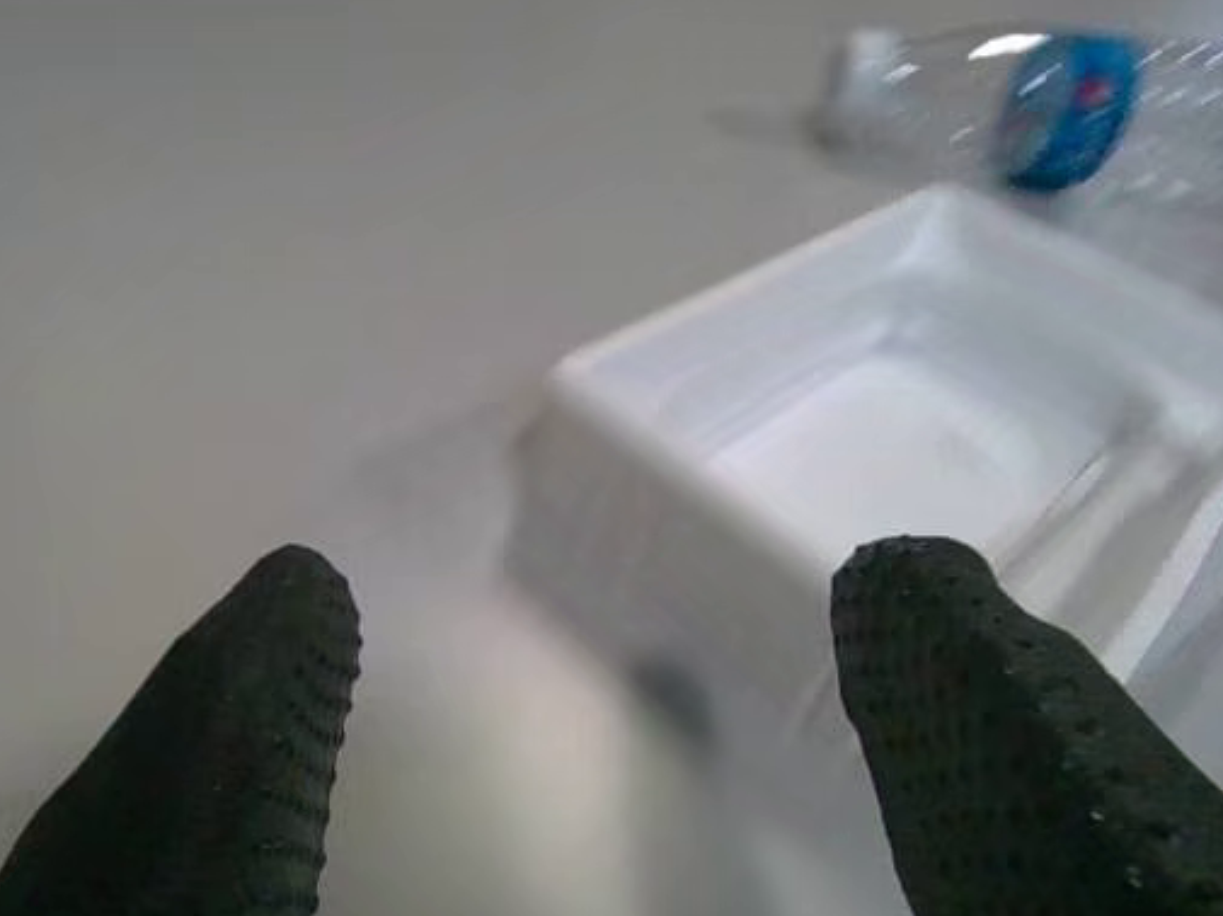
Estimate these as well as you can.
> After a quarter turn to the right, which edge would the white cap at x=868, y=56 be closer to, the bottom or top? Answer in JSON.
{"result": "bottom"}
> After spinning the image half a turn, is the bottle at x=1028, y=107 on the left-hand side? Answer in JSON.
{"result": "yes"}
